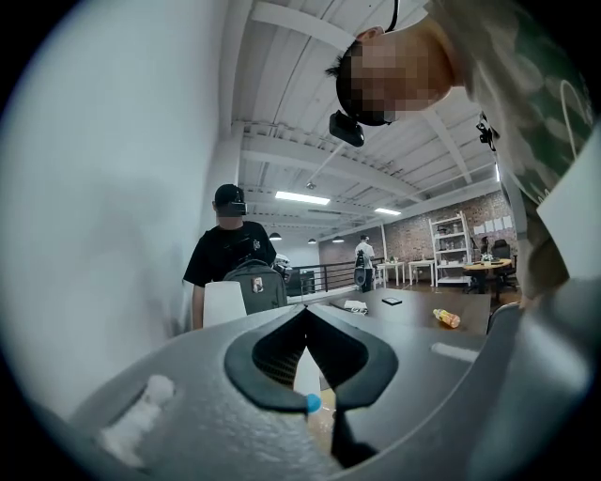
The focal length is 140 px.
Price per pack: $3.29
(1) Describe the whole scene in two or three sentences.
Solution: Dark gripper jaws fill the foreground, with a dark table beyond them. One person in a camouflage-patterned top leans in from the upper right, another in a black T-shirt and cap stands on the left, and a third is farther back. The room has a plain pale wall on the left, a white beamed ceiling with bright lights, and a brick wall with shelves and tables at the back.
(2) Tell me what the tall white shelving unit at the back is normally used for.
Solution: Storing or displaying things
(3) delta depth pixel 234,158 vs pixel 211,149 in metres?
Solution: 0.28
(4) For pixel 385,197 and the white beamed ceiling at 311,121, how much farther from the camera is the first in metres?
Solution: 2.59
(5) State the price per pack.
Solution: The price per pack is $3.29.
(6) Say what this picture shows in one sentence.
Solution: A fisheye view past a pair of dark gripper jaws shows people in a bright indoor workspace, with a table in front of them.
